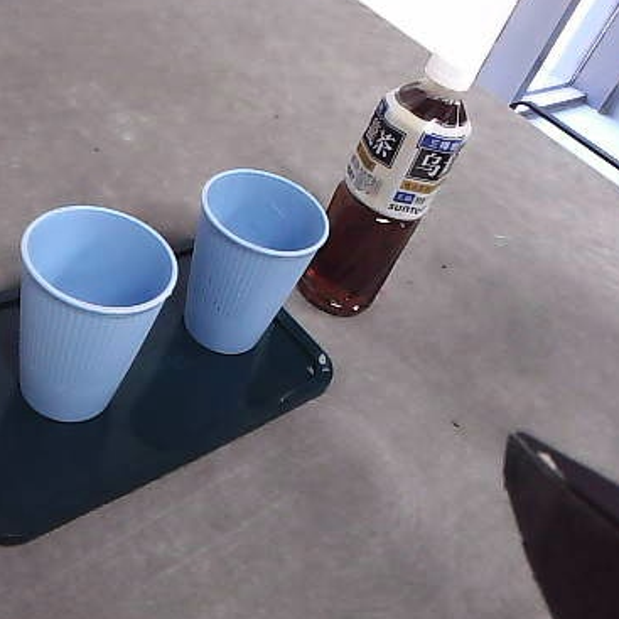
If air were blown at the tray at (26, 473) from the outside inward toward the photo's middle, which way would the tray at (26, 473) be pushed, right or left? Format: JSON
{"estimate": "right"}
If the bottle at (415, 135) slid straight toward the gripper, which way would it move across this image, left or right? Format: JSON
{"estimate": "left"}
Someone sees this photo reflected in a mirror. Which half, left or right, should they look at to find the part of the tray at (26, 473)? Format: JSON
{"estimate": "right"}
